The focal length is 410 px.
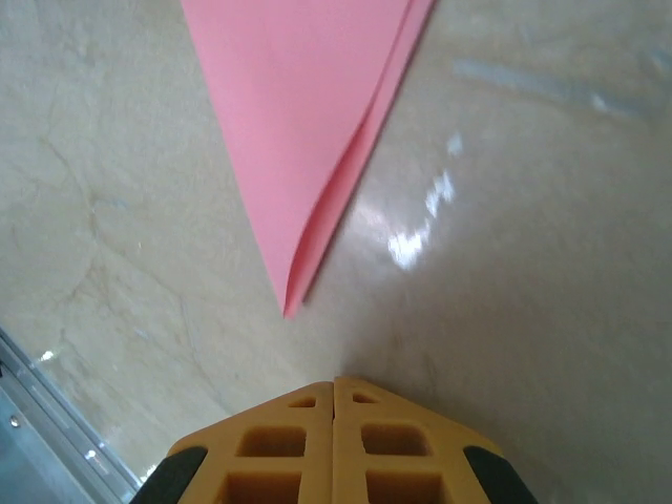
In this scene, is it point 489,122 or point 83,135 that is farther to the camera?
point 83,135

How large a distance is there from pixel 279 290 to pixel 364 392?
1.19 inches

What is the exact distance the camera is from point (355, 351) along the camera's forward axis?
9.0 centimetres

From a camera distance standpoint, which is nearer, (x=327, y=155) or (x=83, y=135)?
(x=327, y=155)

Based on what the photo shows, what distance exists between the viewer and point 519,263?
64mm

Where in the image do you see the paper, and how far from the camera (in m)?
(306, 95), 0.076 m

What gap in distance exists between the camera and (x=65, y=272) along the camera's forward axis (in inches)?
6.51

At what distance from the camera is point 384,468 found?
0.059 meters

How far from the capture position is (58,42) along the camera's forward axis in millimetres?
116

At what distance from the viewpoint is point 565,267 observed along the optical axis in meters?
0.061

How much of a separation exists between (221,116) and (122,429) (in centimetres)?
16.1

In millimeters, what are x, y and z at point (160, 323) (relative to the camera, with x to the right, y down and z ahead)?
(-57, 24, 135)

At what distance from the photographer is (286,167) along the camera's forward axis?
3.29 inches

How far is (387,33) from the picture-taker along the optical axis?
6.3 cm

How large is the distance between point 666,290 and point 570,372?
1.9 cm

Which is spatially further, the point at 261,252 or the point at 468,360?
the point at 261,252

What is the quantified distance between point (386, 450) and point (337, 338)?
2.6cm

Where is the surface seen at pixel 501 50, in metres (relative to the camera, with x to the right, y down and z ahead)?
(0.023, -0.027, 0.056)
